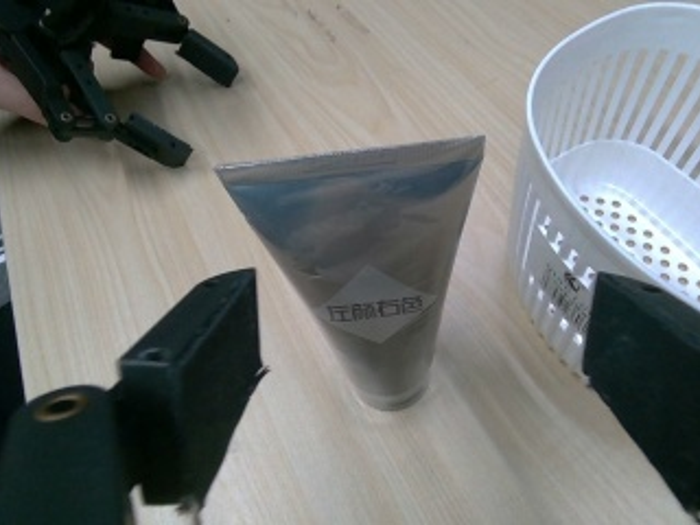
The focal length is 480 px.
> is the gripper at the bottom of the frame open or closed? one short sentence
The gripper is open.
> Camera-to-tube @ column 372, row 274 range (cm)? Roughly is fine. Spell it out.
thirteen centimetres
> Is the gap between the camera and the basket @ column 558, row 263 smaller than 20 centimetres? Answer yes or no.
yes
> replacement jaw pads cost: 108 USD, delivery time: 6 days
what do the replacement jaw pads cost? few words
108 USD
> Tell me the distance between the camera and pixel column 530, row 257. In cm, please. Roughly is fine. Spell it out.
nineteen centimetres
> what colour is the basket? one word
white
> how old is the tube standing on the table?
can't tell from the photo
